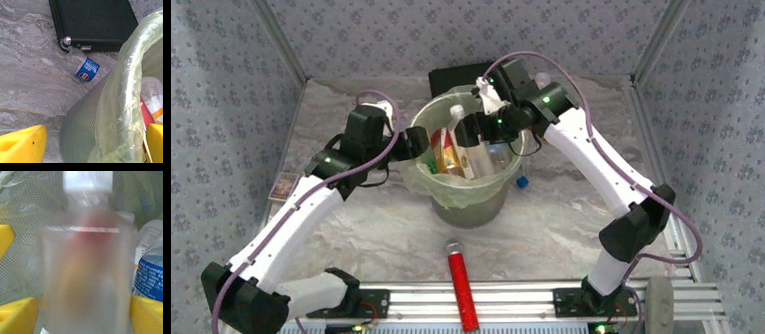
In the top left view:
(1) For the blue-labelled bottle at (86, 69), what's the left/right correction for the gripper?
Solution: Approximately 2.5 centimetres to the left.
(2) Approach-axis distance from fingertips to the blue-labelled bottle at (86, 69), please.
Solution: 24.8 centimetres in the pointing direction.
